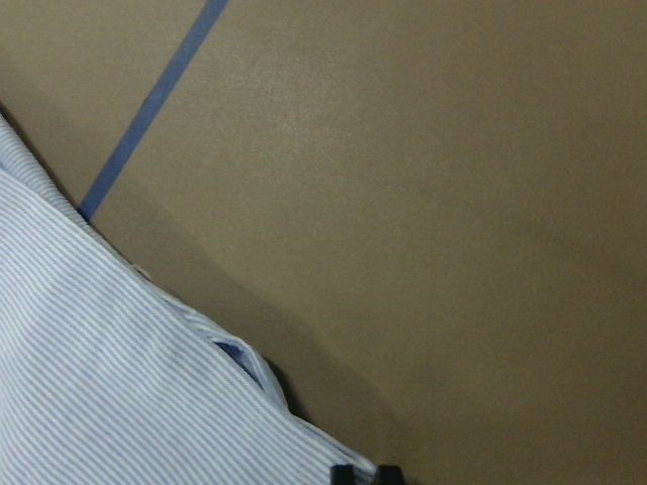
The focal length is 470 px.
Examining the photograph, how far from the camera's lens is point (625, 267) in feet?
0.495

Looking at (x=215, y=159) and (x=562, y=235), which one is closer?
(x=562, y=235)

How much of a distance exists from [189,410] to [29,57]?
210 mm

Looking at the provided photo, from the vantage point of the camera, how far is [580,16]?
169 millimetres

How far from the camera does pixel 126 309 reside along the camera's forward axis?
0.185 m

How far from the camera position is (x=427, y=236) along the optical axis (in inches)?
6.73

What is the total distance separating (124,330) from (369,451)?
0.103 m

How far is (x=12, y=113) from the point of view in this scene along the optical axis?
0.245 meters

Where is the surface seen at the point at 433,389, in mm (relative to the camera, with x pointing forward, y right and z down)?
(161, 37, 51)

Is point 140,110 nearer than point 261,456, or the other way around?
point 261,456

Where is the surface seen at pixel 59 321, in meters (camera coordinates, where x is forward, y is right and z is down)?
(0.189, -0.108, 0.033)

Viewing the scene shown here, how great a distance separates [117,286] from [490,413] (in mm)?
148

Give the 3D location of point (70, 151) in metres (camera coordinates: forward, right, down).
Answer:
(0.228, -0.125, -0.044)

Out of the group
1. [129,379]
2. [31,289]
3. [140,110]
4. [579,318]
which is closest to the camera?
[579,318]

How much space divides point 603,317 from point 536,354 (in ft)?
0.078

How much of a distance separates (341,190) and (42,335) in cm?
13.4

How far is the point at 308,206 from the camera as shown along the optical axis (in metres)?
0.187

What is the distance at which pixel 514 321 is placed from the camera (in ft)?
0.517

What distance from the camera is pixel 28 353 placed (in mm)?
188

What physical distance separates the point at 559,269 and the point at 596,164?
0.126ft

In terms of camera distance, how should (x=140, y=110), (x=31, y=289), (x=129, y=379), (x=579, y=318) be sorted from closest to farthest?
(x=579, y=318) < (x=129, y=379) < (x=31, y=289) < (x=140, y=110)

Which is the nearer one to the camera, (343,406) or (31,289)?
(343,406)

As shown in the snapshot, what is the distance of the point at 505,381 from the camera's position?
0.155m
